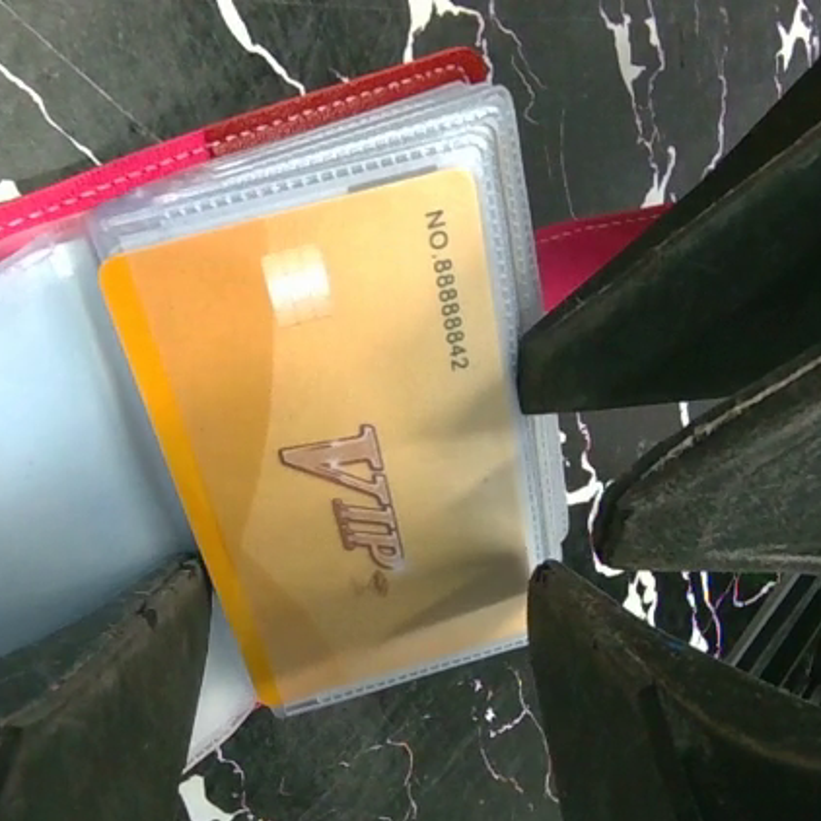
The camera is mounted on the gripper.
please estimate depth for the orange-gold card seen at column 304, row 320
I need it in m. 0.120m
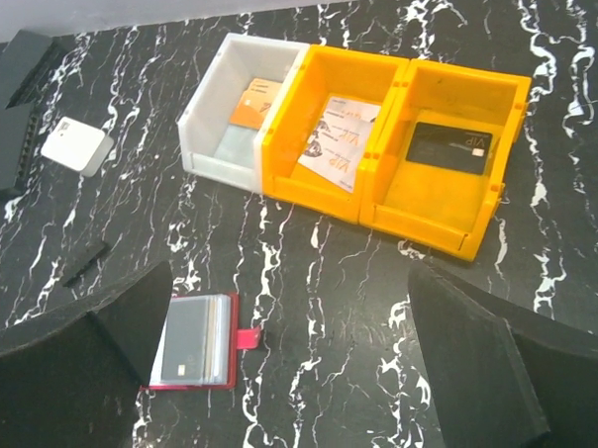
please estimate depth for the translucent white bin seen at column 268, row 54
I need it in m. 0.551m
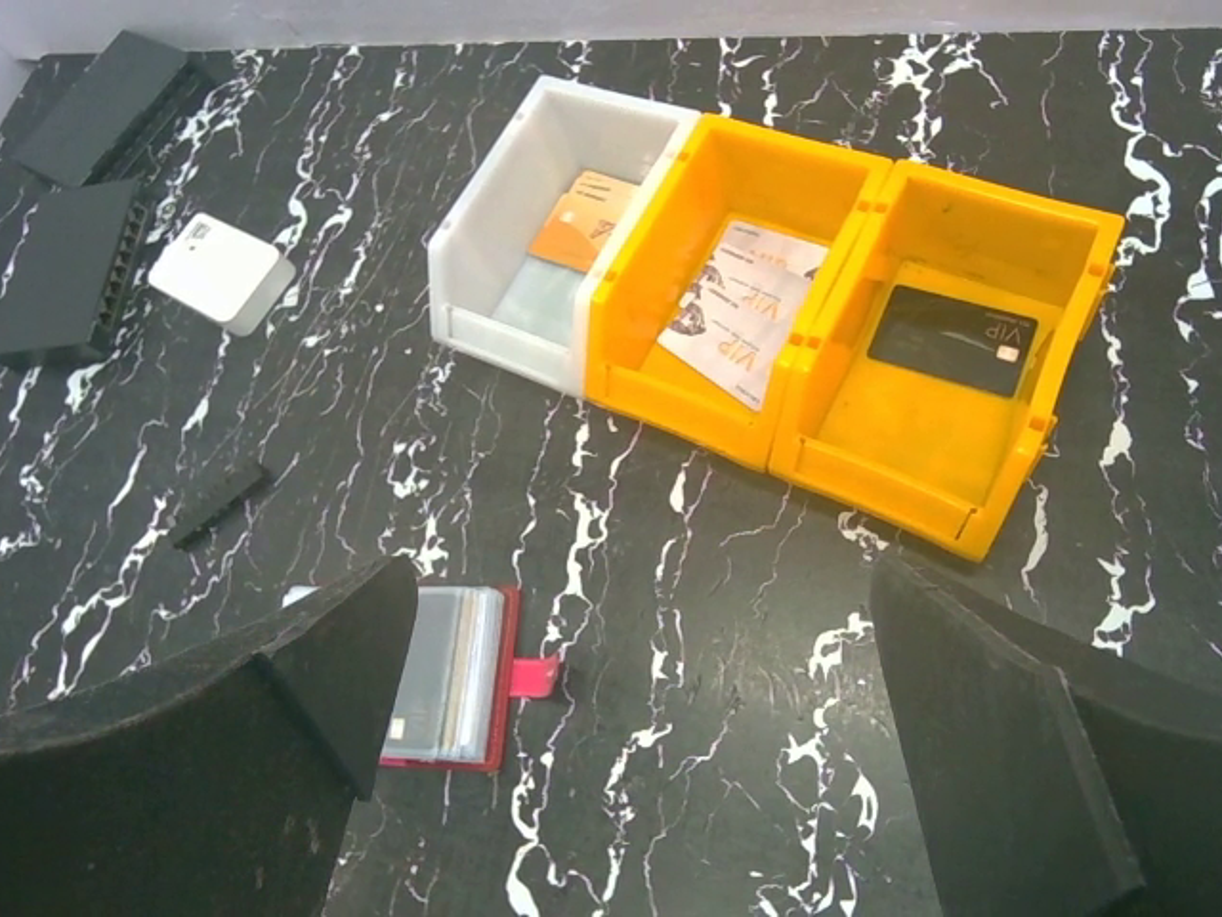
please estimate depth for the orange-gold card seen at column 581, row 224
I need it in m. 0.577m
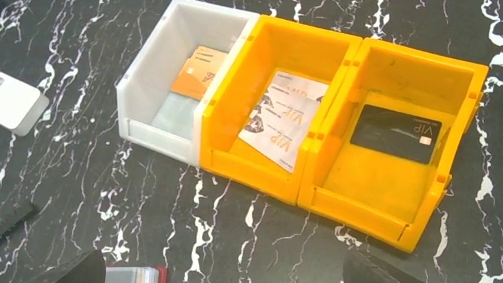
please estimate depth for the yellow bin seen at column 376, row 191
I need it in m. 0.458m
